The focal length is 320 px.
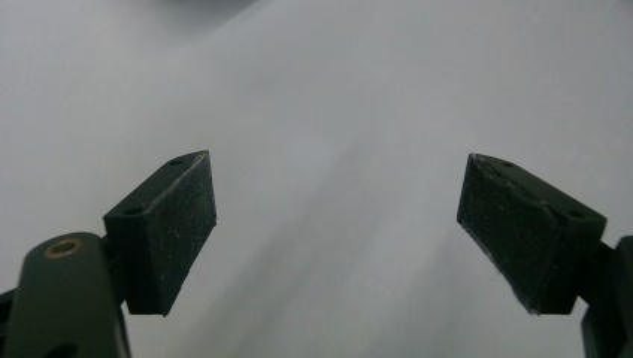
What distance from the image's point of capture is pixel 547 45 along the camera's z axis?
21.0cm

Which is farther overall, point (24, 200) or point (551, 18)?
point (551, 18)

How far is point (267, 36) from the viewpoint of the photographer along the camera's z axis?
20.7 cm

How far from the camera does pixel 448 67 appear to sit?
0.202 meters

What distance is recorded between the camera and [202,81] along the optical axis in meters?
0.192

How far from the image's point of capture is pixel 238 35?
8.23 inches

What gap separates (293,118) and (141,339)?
5.07 inches

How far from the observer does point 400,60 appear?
0.201 metres

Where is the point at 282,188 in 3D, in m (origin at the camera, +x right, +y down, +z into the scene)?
(-0.016, 0.005, 0.167)

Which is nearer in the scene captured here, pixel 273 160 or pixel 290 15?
pixel 273 160

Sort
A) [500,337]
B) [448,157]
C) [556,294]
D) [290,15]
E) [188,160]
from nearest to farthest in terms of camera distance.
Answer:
[556,294] < [188,160] < [500,337] < [448,157] < [290,15]

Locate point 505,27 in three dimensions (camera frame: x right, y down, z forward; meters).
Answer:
(0.127, -0.101, 0.214)

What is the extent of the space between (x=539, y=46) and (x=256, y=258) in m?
0.222

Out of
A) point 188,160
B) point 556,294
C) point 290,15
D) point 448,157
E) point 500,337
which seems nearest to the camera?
point 556,294

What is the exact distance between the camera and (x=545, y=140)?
0.186 m

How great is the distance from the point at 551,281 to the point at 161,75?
207 mm

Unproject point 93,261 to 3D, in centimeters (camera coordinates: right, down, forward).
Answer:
(-4.3, 1.6, 6.2)

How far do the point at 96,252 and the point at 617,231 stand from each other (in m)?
0.224

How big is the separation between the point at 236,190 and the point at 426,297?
10.5cm

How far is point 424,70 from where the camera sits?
0.658 feet

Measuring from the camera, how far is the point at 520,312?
147 millimetres

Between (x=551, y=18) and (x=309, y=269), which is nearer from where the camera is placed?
(x=309, y=269)

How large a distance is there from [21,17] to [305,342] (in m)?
0.263
